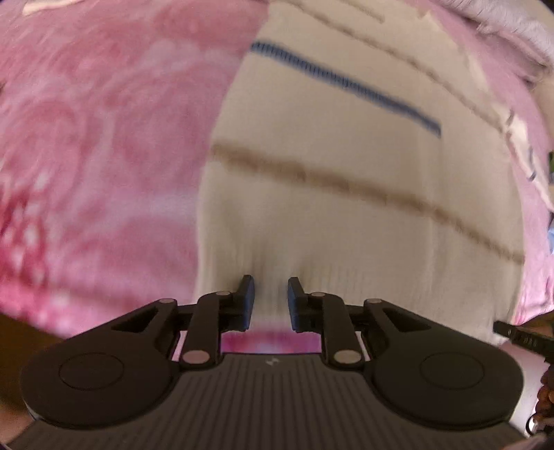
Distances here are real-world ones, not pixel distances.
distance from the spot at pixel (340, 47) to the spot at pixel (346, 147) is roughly thirteen centimetres
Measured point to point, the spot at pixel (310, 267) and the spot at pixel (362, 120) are twelve centimetres apart.
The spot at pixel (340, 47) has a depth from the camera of twenty-one centimetres.
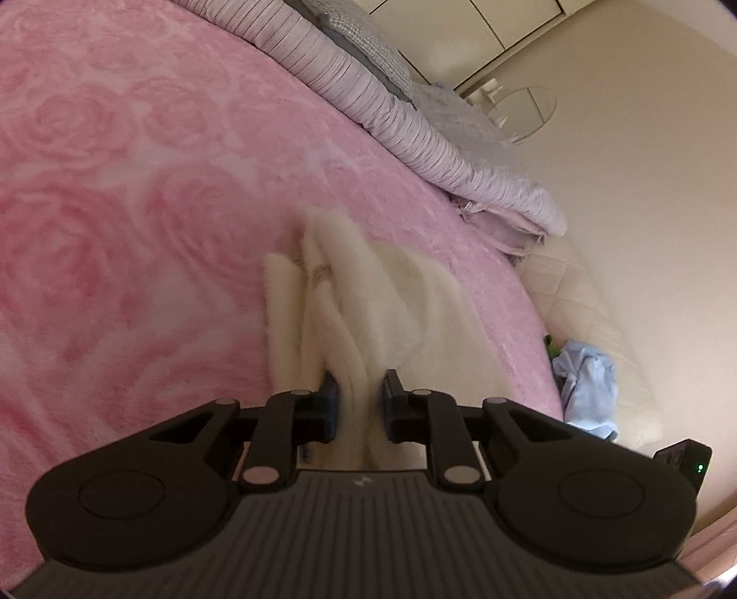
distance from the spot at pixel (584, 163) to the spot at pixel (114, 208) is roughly one hundred eighty-six centimetres
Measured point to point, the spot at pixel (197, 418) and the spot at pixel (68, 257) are eleven centimetres apart.
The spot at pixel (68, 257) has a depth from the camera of twelve centimetres.
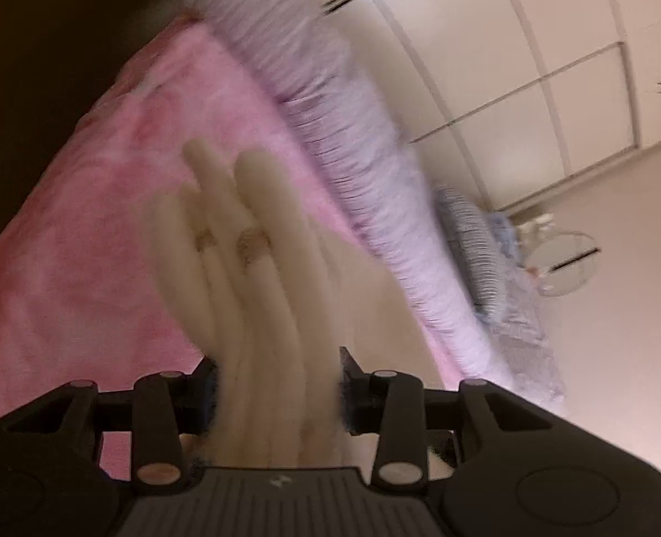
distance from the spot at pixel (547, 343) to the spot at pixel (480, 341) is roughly eighty-three centimetres
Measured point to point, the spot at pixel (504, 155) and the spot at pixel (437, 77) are sixty-eight centimetres apart.
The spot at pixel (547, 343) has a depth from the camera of one hundred fifty-four centimetres.
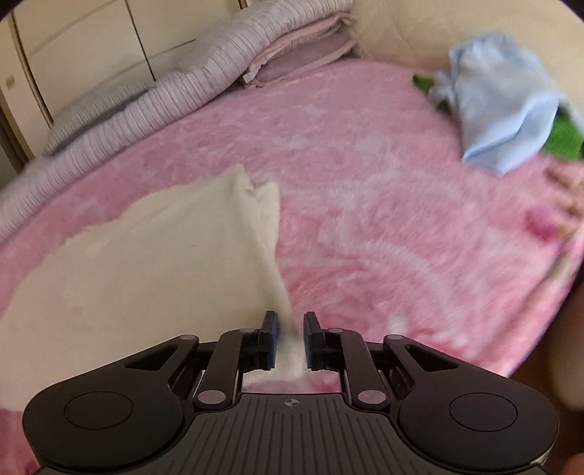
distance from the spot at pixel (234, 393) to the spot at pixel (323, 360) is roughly five centimetres
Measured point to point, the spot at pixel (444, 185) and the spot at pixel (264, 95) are fifty-eight centimetres apart.
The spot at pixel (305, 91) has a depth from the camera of sixty centimetres.
